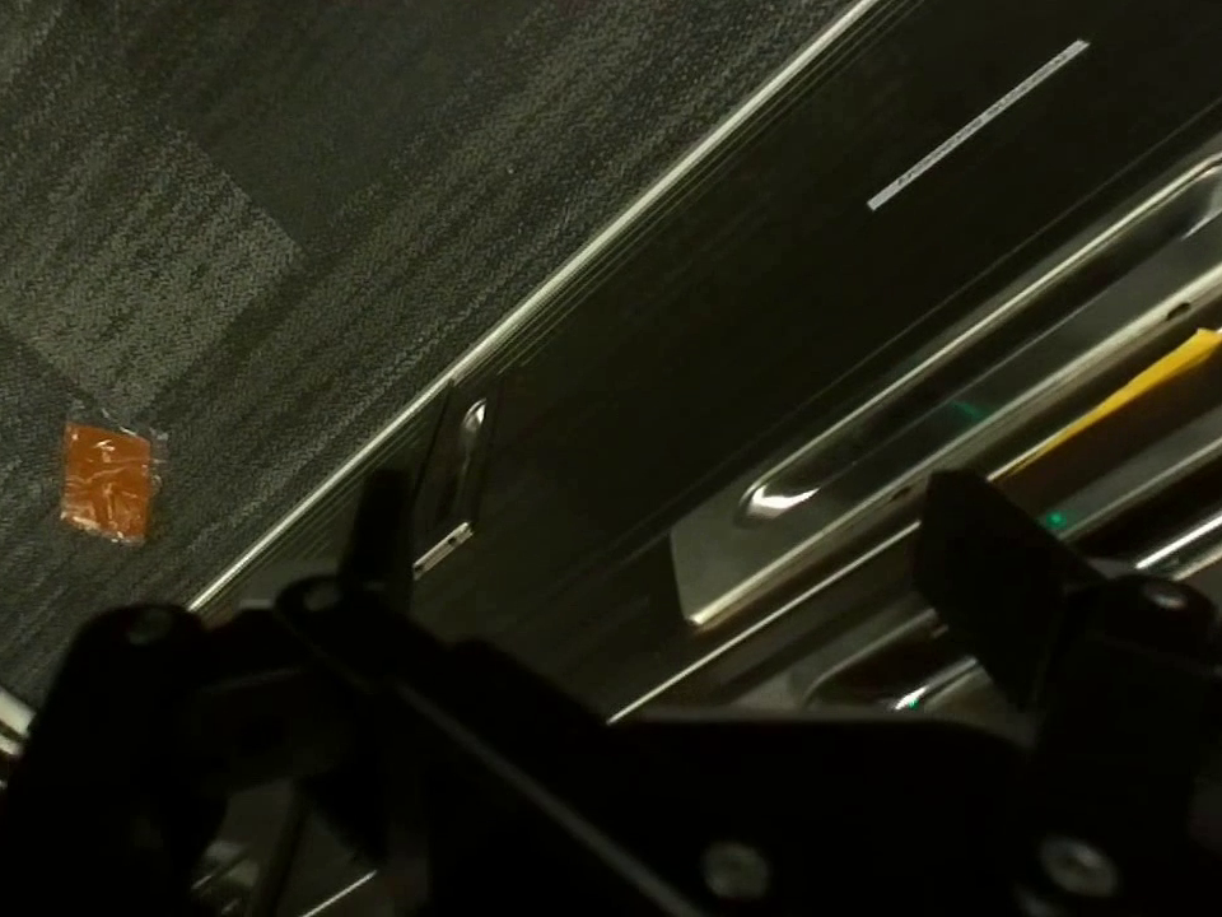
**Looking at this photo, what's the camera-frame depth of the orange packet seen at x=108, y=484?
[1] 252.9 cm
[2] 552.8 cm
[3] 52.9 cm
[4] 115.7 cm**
[4]

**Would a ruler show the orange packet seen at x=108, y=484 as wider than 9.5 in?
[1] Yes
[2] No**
[2]

